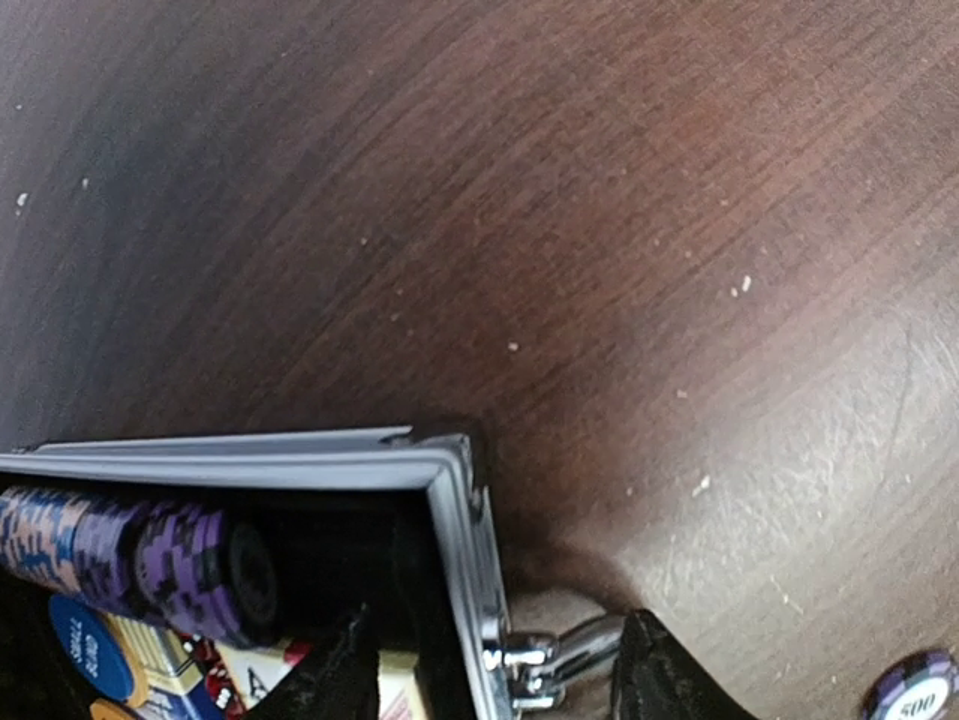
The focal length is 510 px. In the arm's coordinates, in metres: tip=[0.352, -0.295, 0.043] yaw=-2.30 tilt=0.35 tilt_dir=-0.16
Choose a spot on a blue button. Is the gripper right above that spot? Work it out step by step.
Blue button: at (98, 659)
Going straight down, the gripper lands at: (498, 634)
Error right in the picture ≈ -0.152 m
Error up in the picture ≈ -0.058 m
Picture right, in the arm's axes = (cos(yaw), sin(yaw)) = (cos(-2.30), sin(-2.30)) = (-0.666, -0.746)
Picture up, in the arm's axes = (-sin(yaw), cos(yaw)) = (0.746, -0.666)
Move = error right · picture right + error up · picture up = -0.152 · (-0.666, -0.746) + (-0.058) · (0.746, -0.666) = (0.058, 0.152) m
New position = tip + move = (0.352, -0.295) + (0.058, 0.152) = (0.410, -0.143) m
Distance to move = √(0.058² + 0.152²) = 0.163 m
Lined up (within 0.02 m)? 0.163 ≥ 0.02, so no
